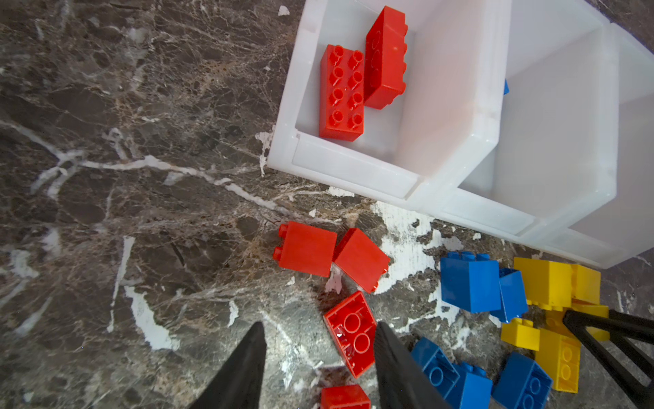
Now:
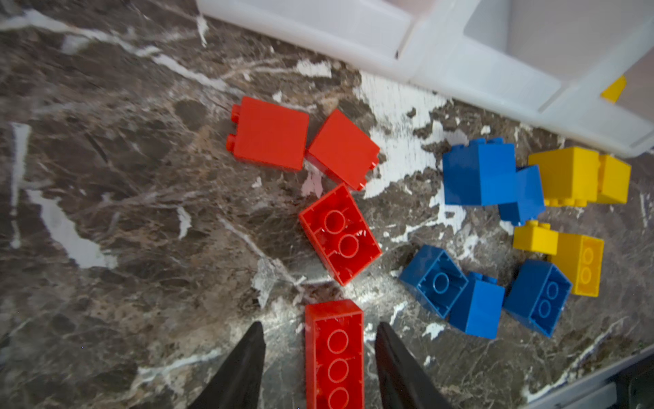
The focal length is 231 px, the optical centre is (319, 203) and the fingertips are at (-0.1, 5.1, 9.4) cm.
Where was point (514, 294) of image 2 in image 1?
[502, 385]
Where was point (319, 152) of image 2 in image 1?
[342, 264]
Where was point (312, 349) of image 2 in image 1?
out of view
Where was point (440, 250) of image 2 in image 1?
[436, 348]
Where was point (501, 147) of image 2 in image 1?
[488, 262]
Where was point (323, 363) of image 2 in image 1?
out of view
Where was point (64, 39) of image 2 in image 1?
[167, 174]
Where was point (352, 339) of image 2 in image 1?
out of view
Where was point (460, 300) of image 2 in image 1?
[453, 393]
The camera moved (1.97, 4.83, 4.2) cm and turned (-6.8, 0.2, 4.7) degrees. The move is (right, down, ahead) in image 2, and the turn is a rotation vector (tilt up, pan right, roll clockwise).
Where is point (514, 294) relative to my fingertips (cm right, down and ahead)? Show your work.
In image 1: (502, 385)
Lens distortion: small, but non-square pixels can throw off triangulation
Depth by eye ≈ 19.6 cm
Right of the camera ≈ 16.7 cm
Down from the camera ≈ 7.2 cm
From the fingertips = (right, down, depth) - fingertips = (16.7, 7.2, 19.6) - (-0.1, 5.1, 9.4) = (16.8, 2.1, 10.2) cm
Is that point where the fingertips would close? no
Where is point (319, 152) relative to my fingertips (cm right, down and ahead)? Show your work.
In image 1: (342, 264)
Lens distortion: small, but non-square pixels can throw off triangulation
Depth by eye ≈ 13.7 cm
Right of the camera ≈ 0.0 cm
Down from the camera ≈ -2.8 cm
From the fingertips = (right, down, depth) - fingertips = (0.0, -2.8, 13.7) - (-0.1, 5.1, 9.4) = (0.1, -7.9, 4.3) cm
Is that point where the fingertips would close? no
